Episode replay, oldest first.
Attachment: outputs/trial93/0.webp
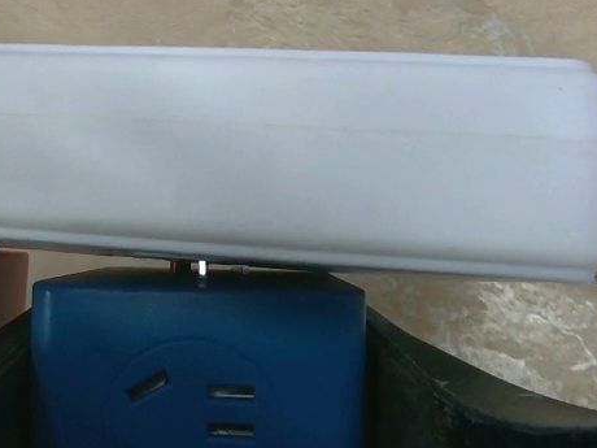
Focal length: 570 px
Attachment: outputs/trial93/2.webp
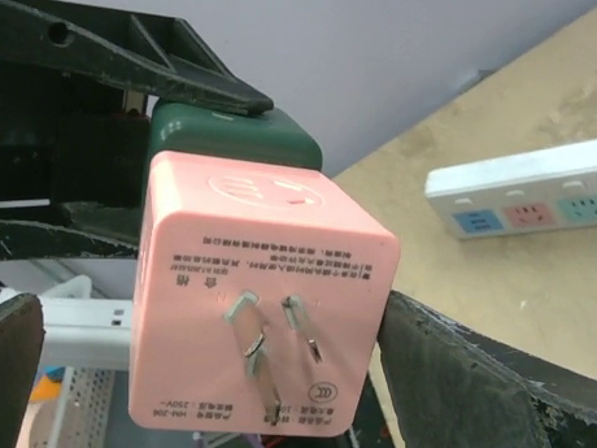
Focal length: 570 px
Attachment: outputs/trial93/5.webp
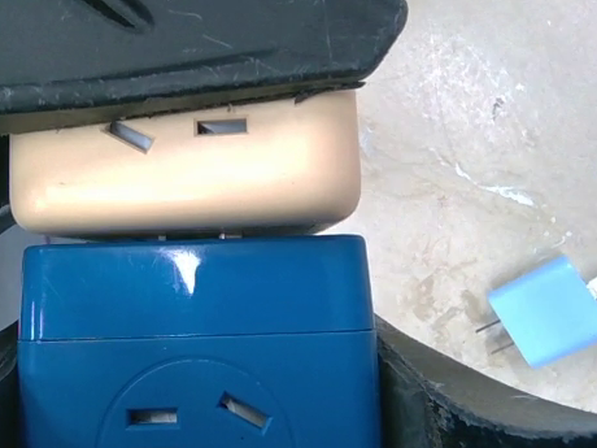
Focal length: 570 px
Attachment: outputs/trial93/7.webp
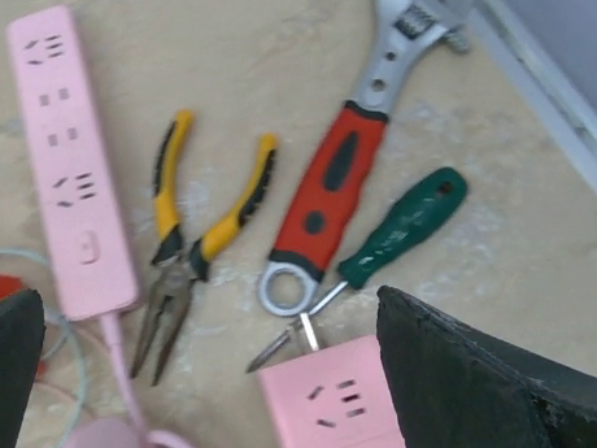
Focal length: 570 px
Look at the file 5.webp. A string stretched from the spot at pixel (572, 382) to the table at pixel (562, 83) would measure 16 centimetres.
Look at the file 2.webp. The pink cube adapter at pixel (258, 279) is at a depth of 13 centimetres.
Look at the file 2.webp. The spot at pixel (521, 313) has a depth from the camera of 49 centimetres.
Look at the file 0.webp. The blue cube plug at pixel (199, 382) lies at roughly 9 centimetres from the camera.
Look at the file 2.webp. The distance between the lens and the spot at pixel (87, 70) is 20 centimetres.
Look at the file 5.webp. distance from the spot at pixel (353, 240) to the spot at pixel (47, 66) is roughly 6 centimetres
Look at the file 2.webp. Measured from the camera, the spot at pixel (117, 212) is 24 centimetres away.
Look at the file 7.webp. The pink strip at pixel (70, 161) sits 32 centimetres from the camera.
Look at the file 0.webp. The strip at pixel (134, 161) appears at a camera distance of 8 centimetres.
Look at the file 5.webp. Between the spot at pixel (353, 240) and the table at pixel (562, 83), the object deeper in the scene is the table at pixel (562, 83).
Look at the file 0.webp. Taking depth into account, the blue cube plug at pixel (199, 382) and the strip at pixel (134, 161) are 4 centimetres apart.
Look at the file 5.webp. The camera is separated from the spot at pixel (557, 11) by 33 centimetres.
